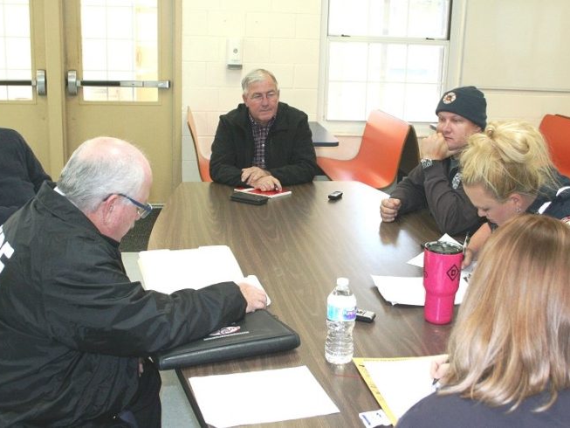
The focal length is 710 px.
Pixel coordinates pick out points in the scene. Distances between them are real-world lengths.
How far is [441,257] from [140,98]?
406cm

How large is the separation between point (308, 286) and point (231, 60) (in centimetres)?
334

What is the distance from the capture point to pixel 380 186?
454cm

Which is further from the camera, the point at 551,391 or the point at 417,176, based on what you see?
the point at 417,176

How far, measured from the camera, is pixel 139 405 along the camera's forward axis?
6.30 feet

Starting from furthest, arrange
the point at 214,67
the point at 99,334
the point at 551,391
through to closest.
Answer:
the point at 214,67 > the point at 99,334 > the point at 551,391

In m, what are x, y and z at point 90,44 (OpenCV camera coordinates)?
(-1.44, -1.25, 5.24)

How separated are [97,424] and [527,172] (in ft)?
4.27

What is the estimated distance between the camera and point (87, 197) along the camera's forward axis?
5.49 feet

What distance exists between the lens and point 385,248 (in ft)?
7.99

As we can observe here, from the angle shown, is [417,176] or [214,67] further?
[214,67]

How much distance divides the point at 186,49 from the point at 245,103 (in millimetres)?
1415

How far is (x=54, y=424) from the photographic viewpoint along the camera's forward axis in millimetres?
1629

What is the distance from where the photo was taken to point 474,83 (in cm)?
544

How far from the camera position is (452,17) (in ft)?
17.8

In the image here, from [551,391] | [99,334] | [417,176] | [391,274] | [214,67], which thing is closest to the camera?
[551,391]

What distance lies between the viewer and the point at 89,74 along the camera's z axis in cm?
528

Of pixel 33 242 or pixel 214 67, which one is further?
pixel 214 67

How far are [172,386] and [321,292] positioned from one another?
120cm

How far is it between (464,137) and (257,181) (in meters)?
1.01

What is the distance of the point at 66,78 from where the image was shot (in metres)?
5.22

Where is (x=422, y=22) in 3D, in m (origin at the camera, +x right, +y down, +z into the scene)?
(1.06, -1.47, 5.46)

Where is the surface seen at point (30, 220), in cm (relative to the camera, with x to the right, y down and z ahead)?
(-59, 2, 164)
